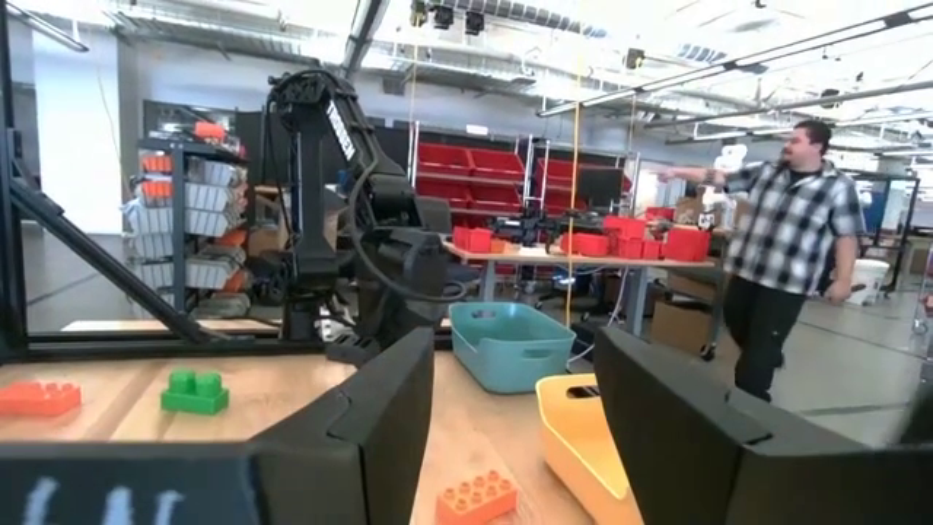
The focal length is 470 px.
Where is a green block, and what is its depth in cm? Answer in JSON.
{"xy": [196, 394], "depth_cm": 51.4}
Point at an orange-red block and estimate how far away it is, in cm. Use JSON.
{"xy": [34, 398], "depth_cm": 47.6}
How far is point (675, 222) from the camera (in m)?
3.36
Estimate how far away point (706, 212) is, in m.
3.24
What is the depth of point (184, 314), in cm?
65.3
